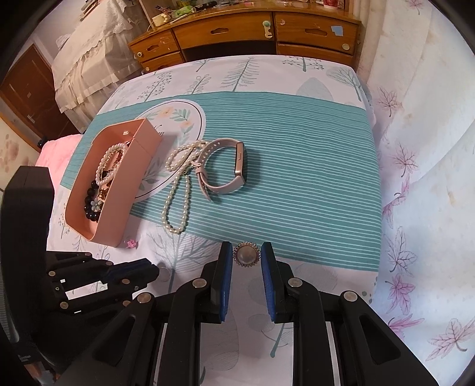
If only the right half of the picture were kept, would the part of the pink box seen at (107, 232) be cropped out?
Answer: yes
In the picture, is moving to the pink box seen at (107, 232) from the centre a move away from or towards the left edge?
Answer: towards
